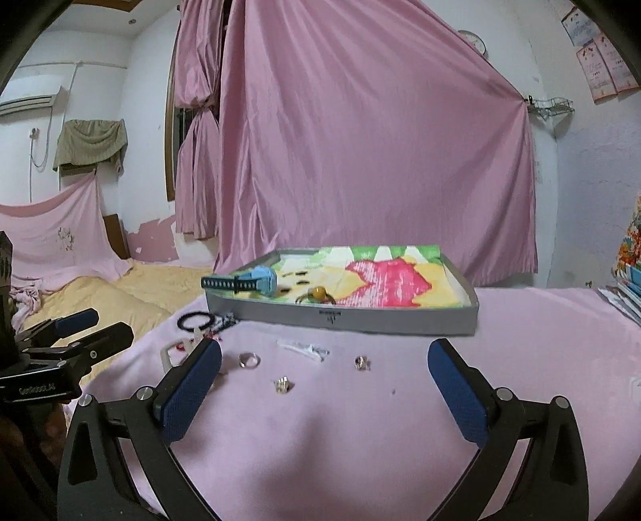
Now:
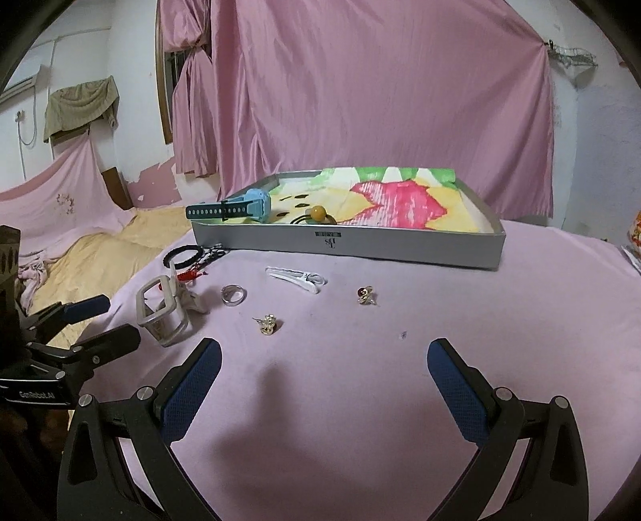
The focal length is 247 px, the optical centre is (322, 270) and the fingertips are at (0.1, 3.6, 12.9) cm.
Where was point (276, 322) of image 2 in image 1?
[289, 384]
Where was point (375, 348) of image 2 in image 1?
[371, 403]
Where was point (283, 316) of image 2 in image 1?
[294, 379]
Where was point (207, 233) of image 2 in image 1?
[220, 303]
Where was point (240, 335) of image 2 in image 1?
[258, 393]
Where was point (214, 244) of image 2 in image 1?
[226, 313]
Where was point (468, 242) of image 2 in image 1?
[448, 315]
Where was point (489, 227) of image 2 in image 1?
[468, 298]
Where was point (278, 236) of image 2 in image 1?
[286, 312]
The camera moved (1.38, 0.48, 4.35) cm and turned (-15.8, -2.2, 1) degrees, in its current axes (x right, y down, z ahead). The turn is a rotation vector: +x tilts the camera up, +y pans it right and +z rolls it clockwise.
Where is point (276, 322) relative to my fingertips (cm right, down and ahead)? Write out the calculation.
Match in image 1: (289, 384)
Lens distortion: small
Corrected for the turn = (289, 384) rotated by (15.8, 2.2, -1) degrees = (302, 309)
Parallax in x = 302 - 276 = 26 px
Pixels from centre = 302 - 322 = -20 px
Depth = (focal length × move right - pixels from centre × move ahead) / parallax = (247 × 1.38 - (-20) × 4.35) / 26 = (340.86 - (-87)) / 26 = 427.86 / 26 = 16.5 cm
Right of the camera ≈ -3.2 cm
Down from the camera ≈ 3.6 cm
From the fingertips = (right, down, depth) - fingertips = (-3.2, 3.6, 16.5) - (0.1, 3.6, 12.9) = (-3.3, 0.0, 3.6) cm
Between the fingers? no
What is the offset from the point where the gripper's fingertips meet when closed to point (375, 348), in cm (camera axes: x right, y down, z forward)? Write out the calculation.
Match in image 1: (371, 403)
Lens distortion: too large to triangulate
Estimated depth ≈ 14.7 cm
Right of the camera ≈ 3.3 cm
Down from the camera ≈ 4.9 cm
From the fingertips = (right, down, depth) - fingertips = (3.3, 4.9, 14.7) - (0.1, 3.6, 12.9) = (3.2, 1.3, 1.8) cm
Between the fingers? maybe
